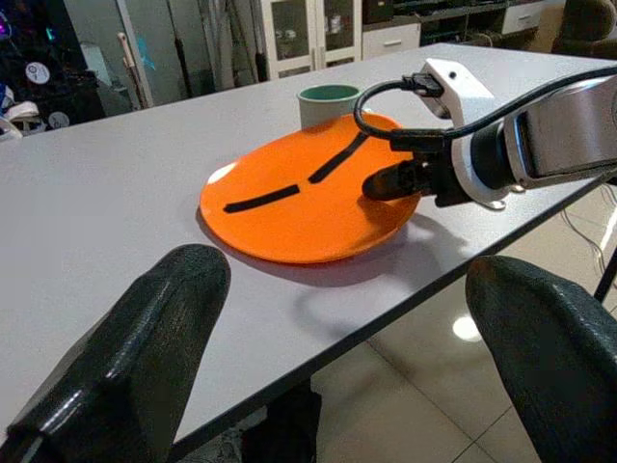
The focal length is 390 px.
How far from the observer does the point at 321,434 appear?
0.843 m

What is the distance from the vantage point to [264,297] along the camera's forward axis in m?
0.301

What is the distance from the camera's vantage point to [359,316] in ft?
0.924

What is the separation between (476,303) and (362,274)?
8.61 inches

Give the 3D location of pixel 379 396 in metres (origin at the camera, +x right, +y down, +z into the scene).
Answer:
(0.155, 0.376, 0.893)

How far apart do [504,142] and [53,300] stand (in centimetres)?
35.6

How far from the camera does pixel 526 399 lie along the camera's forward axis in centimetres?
7.8

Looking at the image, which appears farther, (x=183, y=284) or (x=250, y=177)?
(x=250, y=177)

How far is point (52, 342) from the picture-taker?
0.275 meters

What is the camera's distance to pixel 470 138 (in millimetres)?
266

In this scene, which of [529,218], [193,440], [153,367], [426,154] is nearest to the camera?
[153,367]

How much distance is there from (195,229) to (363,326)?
197 mm

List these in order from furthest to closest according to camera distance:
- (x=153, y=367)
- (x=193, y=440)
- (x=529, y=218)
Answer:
(x=529, y=218)
(x=193, y=440)
(x=153, y=367)

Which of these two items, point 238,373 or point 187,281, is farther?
point 238,373

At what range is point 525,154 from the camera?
9.57 inches

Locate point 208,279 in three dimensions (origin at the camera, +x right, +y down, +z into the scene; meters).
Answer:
(-0.023, 0.010, 0.087)

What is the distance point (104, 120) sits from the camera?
752 mm

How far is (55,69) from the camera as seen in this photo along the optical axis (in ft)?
3.023

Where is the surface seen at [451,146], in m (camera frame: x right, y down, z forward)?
(0.097, -0.059, 0.270)

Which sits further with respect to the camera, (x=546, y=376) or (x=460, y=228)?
(x=460, y=228)

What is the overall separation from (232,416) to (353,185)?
0.244 metres

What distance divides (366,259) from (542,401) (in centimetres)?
25.7

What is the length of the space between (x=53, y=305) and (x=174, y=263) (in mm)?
291
